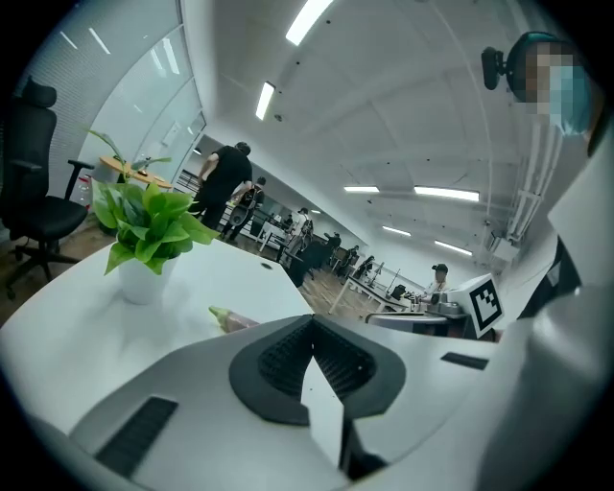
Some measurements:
the spot at pixel [353, 333] depth: 0.08 m
the spot at pixel [356, 218] camera depth: 5.49 m
the spot at pixel [247, 115] camera range: 3.06 m
